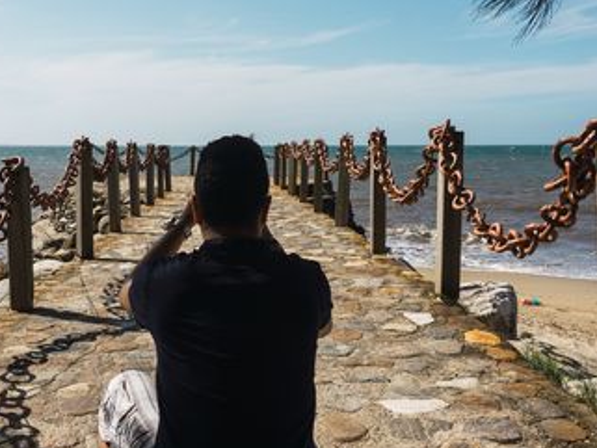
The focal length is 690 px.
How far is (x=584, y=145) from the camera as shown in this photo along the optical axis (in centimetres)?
333

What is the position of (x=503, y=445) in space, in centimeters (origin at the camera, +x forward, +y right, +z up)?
(347, 97, -106)

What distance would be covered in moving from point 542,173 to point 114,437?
64568 millimetres

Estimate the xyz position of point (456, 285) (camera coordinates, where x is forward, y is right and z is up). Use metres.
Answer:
(6.48, 1.42, -0.56)

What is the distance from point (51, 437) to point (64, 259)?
19.5 ft

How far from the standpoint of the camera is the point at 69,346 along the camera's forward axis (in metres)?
4.88

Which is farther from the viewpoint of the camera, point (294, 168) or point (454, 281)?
point (294, 168)

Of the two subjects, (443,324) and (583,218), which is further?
(583,218)

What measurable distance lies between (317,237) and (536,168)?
6592 cm

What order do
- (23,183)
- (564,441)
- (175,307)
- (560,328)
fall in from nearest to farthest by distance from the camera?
(175,307) < (564,441) < (23,183) < (560,328)

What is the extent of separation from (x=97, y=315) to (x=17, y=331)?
73 cm

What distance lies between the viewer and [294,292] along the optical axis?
177 centimetres

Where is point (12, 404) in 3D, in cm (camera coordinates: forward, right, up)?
(378, -163, -103)

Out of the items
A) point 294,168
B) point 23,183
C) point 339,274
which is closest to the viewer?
point 23,183

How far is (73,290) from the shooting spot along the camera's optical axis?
6664mm

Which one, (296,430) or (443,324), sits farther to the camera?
(443,324)

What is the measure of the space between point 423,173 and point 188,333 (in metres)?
5.09

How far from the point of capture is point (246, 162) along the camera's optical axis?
73.9 inches

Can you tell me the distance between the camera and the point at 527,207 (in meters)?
33.2

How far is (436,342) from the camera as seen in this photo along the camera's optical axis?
5.17 metres

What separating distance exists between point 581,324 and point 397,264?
20.2 feet

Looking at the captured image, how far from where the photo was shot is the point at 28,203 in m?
5.73

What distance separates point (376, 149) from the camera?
8256 mm
